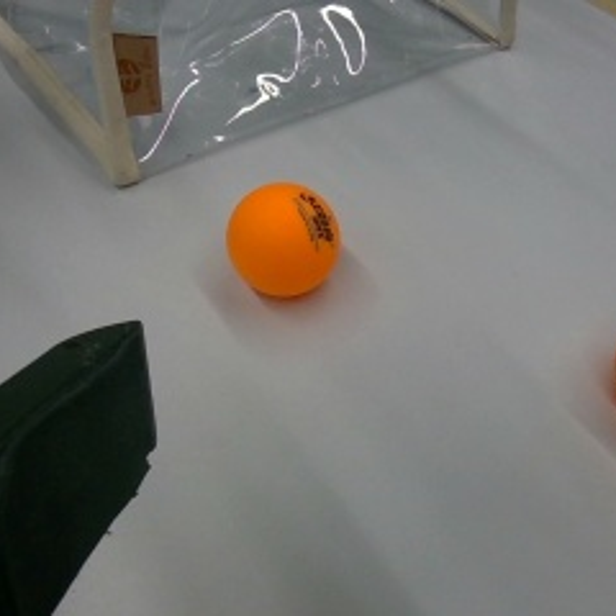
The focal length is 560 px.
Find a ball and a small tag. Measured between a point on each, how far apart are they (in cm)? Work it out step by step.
Ball: at (281, 227), depth ≈ 18.3 cm
Small tag: at (134, 47), depth ≈ 22.0 cm
Gap across the image ≈ 10.0 cm
Depth gap = 22.0 - 18.3 = 3.7 cm
Straight-line distance = √(gap across the image² + depth gap²) = √(10.0² + 3.7²) = 10.7 cm
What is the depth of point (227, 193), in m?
0.24
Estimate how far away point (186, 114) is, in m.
0.28
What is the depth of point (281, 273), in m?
0.19
